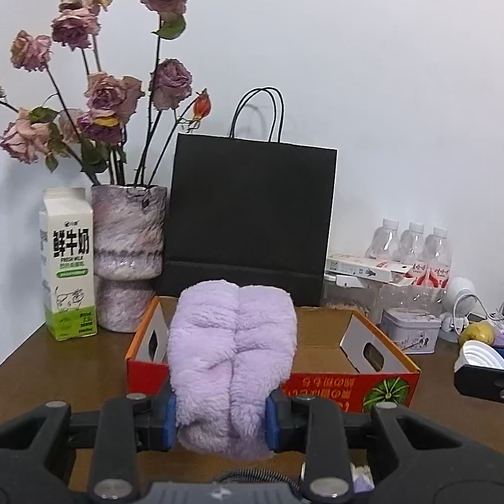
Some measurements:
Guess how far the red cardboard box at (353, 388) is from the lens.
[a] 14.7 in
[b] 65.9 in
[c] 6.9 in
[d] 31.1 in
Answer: [a]
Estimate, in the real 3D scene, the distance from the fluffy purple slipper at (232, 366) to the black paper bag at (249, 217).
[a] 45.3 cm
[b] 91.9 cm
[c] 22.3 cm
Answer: [a]
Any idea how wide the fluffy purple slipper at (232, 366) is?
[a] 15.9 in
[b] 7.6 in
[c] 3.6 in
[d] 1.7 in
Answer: [d]
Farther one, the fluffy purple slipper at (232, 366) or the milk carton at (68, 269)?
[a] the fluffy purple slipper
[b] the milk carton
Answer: [b]
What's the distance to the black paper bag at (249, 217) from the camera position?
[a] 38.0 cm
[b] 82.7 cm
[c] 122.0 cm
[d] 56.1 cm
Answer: [d]
